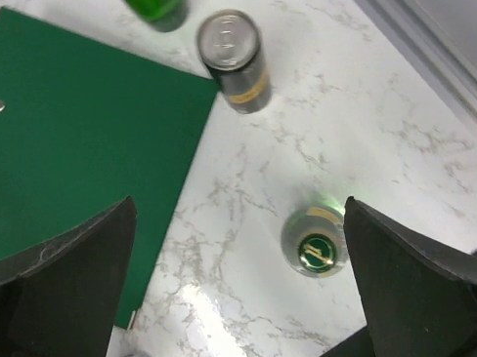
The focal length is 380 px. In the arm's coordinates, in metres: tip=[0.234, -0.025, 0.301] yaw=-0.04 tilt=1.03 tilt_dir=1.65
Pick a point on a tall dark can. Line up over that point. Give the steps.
Tall dark can: pixel (237, 62)
Where the gripper would land: (292, 211)
Offset right in the picture: about -0.032 m
Offset up in the picture: about 0.122 m
Picture right, in the arm's axes = (cos(yaw), sin(yaw)) = (cos(-0.04), sin(-0.04)) = (0.999, -0.040)
Picture up, in the arm's axes = (-sin(yaw), cos(yaw)) = (0.040, 0.999)
Move = offset right * picture right + offset up * picture up = -0.032 * (0.999, -0.040) + 0.122 * (0.040, 0.999) = (-0.027, 0.123) m
Goal = tip + move = (0.234, -0.025) + (-0.027, 0.123) = (0.207, 0.098) m
Distance to move = sqrt((-0.027)^2 + 0.123^2) = 0.126 m
Already lined up (within 0.02 m)? 0.126 >= 0.02, so no
